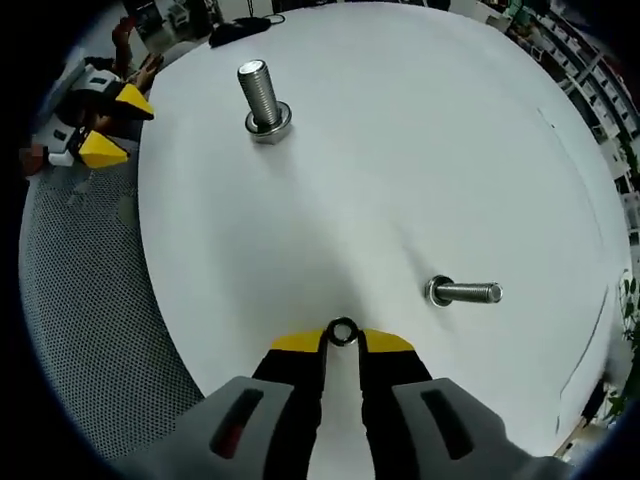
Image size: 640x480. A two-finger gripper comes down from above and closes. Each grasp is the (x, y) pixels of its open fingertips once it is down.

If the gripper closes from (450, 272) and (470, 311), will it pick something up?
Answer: Yes

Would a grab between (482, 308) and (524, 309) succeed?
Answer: No

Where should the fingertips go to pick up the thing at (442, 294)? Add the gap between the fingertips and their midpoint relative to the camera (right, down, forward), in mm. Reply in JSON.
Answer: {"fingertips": [[457, 320], [462, 263]], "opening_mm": 32, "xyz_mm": [71, 29, 98]}

